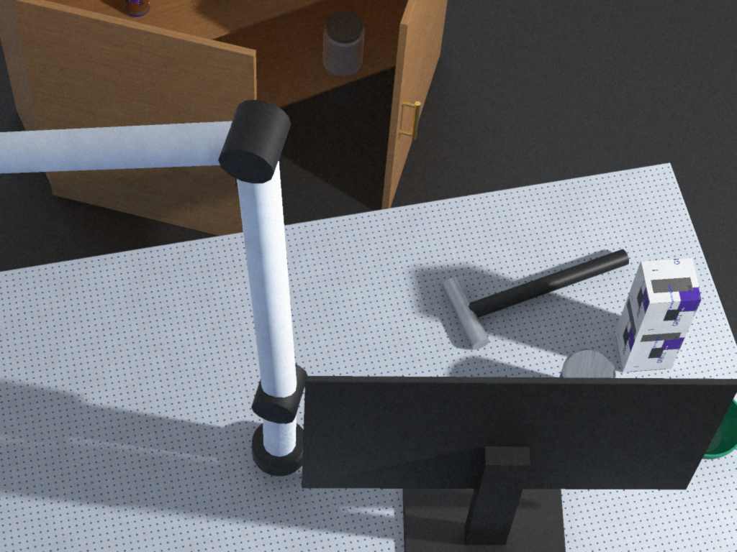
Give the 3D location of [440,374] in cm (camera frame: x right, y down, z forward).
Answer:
(10.3, 14.2, 250.0)

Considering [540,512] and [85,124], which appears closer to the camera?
[540,512]

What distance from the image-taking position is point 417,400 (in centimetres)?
202.8

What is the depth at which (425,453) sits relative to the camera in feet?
7.082

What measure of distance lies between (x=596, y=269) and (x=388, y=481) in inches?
21.12

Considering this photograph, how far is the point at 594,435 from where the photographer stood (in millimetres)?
2120

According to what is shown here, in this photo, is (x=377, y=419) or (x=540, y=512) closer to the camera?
(x=377, y=419)

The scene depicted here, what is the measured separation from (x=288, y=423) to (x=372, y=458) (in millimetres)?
177

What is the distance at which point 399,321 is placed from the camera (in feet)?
8.335

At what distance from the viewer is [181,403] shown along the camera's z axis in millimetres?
2459

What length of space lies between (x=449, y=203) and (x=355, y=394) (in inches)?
27.39

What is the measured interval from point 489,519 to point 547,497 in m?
0.150

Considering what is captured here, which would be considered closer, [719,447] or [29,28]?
[719,447]

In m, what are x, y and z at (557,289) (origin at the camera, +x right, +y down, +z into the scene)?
(0.279, 0.020, 2.568)

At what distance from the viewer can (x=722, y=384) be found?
2004 millimetres

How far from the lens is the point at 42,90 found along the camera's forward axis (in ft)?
10.791

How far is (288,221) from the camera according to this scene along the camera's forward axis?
3617 millimetres
